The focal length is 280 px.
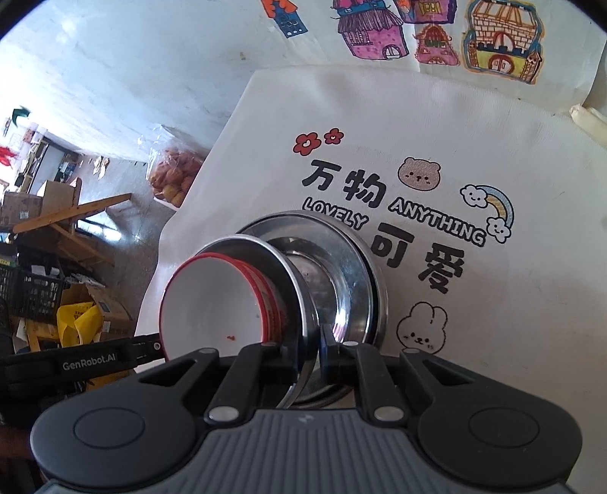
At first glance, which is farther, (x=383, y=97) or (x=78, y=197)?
(x=78, y=197)

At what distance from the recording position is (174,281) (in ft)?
0.51

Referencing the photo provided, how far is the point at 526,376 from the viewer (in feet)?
0.52

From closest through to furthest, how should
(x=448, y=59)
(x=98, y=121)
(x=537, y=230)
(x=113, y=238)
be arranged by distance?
(x=537, y=230) → (x=448, y=59) → (x=98, y=121) → (x=113, y=238)

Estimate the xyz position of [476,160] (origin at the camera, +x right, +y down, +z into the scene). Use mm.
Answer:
(154, -94, 210)

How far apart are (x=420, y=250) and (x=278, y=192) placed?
0.16 m

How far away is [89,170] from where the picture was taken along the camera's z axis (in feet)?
7.63

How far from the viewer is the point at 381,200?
0.792 feet

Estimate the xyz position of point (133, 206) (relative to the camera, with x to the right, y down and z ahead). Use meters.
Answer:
(-1.169, -0.386, 1.606)

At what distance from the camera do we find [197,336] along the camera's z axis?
0.16 metres

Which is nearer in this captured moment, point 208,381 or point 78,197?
point 208,381

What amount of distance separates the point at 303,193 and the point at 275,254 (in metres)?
0.15

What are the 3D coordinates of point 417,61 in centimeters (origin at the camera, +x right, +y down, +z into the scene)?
(12.4, -22.7, 23.8)

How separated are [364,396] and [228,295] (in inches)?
4.58

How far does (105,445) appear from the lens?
36mm

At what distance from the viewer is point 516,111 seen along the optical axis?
195mm

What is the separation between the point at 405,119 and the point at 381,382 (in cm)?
26.4

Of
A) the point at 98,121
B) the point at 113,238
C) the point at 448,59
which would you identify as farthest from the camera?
the point at 113,238

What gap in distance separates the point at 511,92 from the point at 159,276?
483 millimetres

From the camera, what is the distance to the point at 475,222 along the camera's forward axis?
20.3 centimetres

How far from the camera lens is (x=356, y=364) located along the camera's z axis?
0.294 ft

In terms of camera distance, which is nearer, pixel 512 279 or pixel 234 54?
pixel 512 279

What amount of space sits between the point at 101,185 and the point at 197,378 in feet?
9.22
